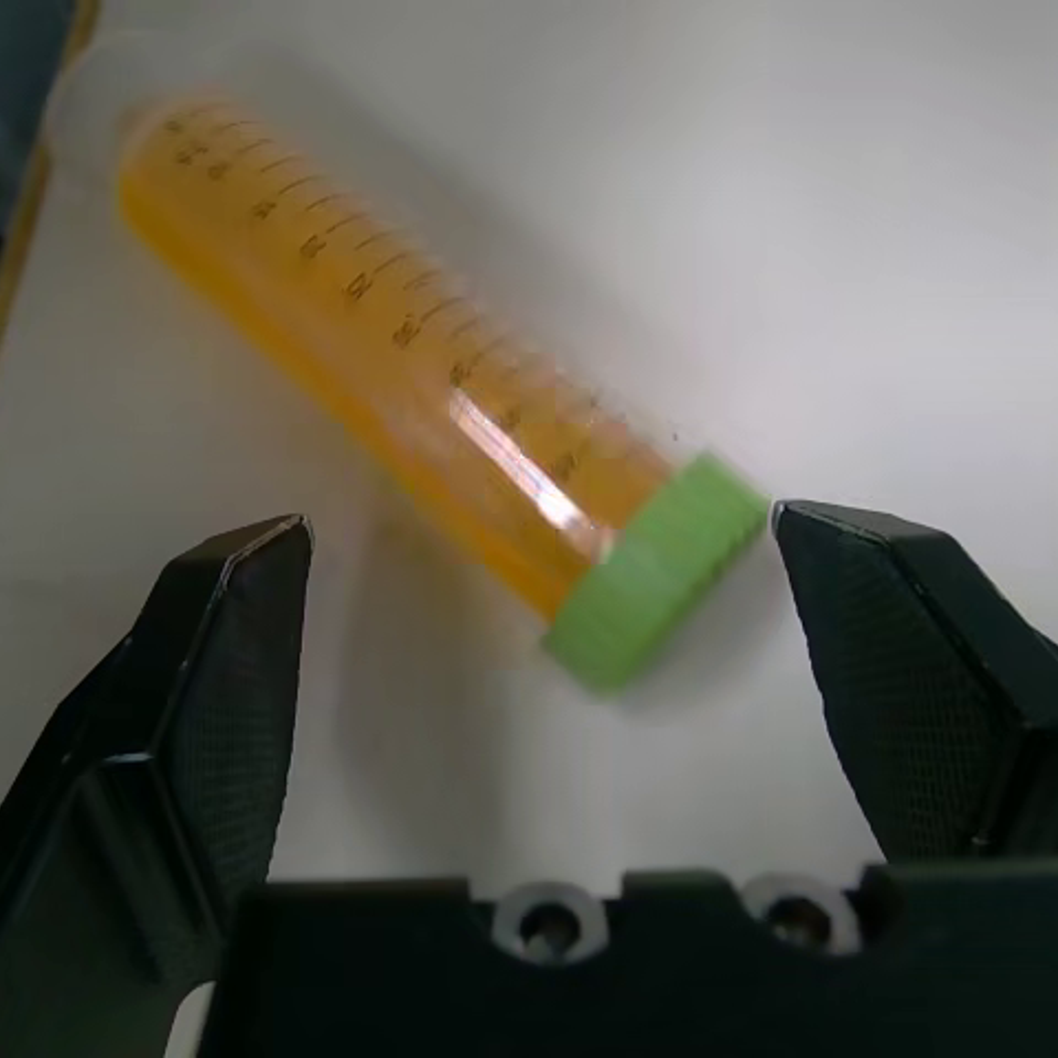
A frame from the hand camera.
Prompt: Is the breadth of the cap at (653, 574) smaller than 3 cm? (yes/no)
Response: Yes.

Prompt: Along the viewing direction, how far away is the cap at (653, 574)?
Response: Approximately 0.10 m.

